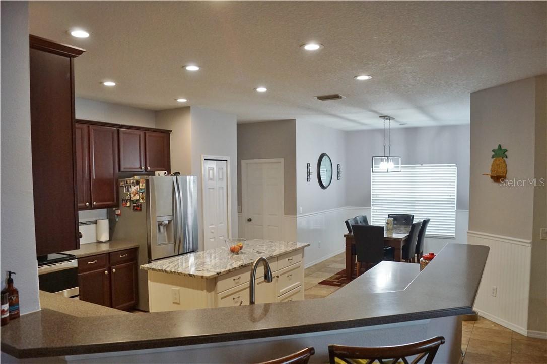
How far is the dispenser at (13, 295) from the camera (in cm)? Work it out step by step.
Edge pixels: (11, 271), (15, 318)
Physical span ≈ 23.8 cm
Apparent span = √((15 − 11)² + (318 − 271)²) = 47 px
Focal length ≈ 410 px
Distance from the camera = focal length × physical span ÷ apparent span = 410 × 23.8 ÷ 47 = 207.6 cm
